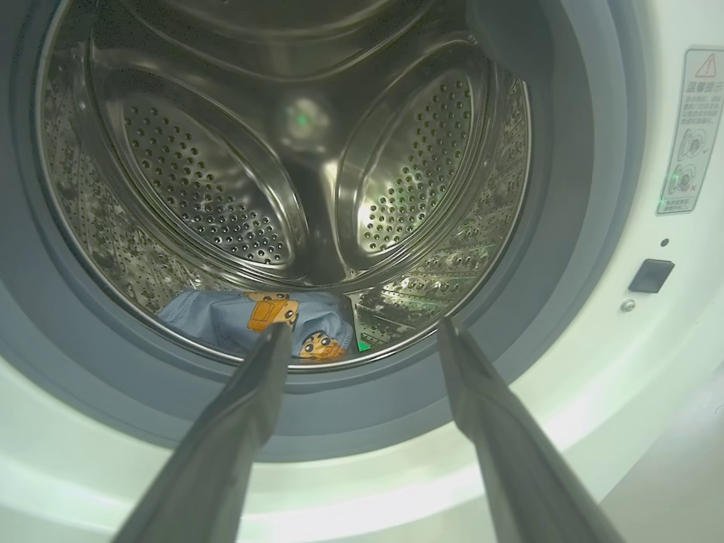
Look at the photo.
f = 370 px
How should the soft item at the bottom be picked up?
Pinch a fold and lift gently

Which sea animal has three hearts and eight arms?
The octopus has three hearts and eight arms.

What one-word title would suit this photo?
Laundry

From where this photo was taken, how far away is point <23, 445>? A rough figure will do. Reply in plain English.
Point <23, 445> is at a depth of 208 mm.

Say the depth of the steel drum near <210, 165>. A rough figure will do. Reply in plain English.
The steel drum near <210, 165> lies at roughly 471 mm from the camera.

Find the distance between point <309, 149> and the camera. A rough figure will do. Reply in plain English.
From the viewpoint of this photo, point <309, 149> is 454 mm away.

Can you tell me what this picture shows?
A gripper reaches toward the open door of a front-loading washing machine, where a blue piece of fabric with orange-brown cartoon prints lies in the metal drum.

